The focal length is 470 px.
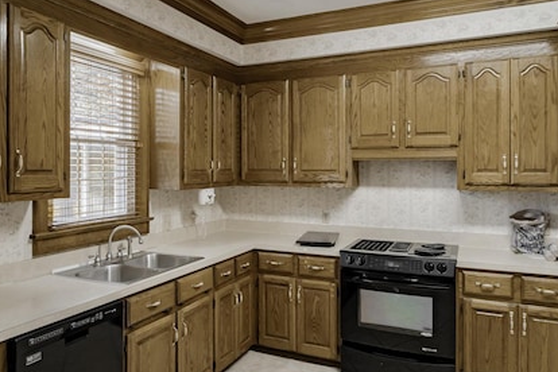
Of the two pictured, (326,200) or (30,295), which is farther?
(326,200)

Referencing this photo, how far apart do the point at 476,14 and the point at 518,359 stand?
236cm

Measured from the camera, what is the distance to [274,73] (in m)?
4.15

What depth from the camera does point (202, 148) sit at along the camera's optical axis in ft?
12.0

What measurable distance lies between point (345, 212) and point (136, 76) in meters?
2.14

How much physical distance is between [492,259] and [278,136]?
1893 millimetres

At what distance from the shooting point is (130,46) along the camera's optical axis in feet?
9.62

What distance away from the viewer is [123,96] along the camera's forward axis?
10.6 ft

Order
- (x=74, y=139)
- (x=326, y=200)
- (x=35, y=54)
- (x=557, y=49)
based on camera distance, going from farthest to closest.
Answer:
(x=326, y=200), (x=557, y=49), (x=74, y=139), (x=35, y=54)

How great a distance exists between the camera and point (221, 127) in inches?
156

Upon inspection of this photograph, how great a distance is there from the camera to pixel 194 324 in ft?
10.0

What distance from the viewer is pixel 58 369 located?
1985mm

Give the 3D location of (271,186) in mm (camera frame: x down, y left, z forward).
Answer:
(3, 81, 4485)

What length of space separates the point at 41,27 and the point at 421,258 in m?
2.75

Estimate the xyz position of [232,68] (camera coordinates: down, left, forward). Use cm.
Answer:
(-107, 43, 417)

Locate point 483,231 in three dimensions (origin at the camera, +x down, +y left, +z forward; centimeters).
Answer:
(34, -157, 381)

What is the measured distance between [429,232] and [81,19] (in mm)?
3030

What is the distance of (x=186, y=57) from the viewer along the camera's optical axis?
351 centimetres

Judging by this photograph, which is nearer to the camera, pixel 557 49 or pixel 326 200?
pixel 557 49

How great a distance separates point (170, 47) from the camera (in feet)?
10.8

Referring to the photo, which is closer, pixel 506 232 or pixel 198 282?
pixel 198 282

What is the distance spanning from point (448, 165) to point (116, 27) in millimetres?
2725

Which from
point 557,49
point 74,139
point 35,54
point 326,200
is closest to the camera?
point 35,54
